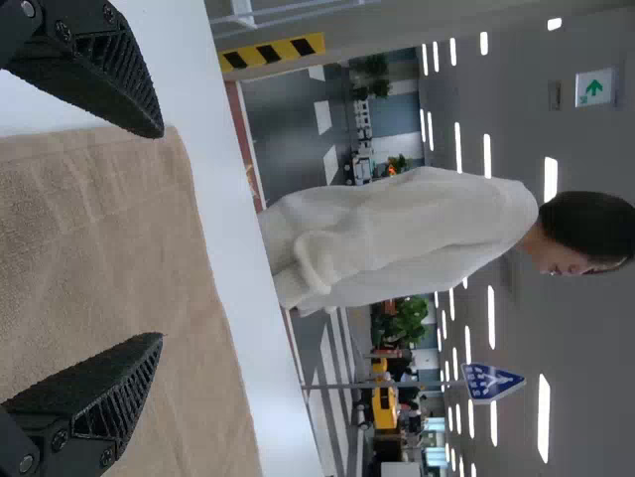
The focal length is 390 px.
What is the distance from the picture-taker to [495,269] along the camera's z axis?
6599 mm

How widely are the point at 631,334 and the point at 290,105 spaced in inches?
157.05

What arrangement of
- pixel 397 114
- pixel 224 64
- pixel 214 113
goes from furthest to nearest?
pixel 397 114, pixel 224 64, pixel 214 113

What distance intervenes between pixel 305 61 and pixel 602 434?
13.641 ft

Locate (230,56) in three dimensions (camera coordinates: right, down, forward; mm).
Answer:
(-468, -971, 2109)

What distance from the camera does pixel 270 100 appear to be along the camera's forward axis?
3.896m

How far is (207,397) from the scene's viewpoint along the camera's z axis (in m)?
0.464

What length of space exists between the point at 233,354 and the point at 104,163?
31.4 centimetres

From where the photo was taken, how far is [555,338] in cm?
439.5

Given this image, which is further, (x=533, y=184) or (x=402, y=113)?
(x=402, y=113)

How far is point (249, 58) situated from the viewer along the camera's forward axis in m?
2.105

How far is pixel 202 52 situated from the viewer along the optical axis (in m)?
0.547

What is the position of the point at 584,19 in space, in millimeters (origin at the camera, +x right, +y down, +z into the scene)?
(2108, -1693, 3036)

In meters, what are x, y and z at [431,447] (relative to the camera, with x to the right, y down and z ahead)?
(2.588, 4.821, 8.753)

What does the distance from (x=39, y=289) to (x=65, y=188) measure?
7.7 cm

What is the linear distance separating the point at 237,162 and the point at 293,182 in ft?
12.776

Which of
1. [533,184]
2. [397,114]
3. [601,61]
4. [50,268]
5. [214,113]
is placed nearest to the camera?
[50,268]

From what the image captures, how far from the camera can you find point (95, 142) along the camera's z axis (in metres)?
0.323

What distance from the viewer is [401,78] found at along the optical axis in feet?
34.098

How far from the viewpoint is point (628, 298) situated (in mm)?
2937

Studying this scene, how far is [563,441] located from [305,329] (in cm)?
324.5

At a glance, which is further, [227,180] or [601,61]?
[601,61]
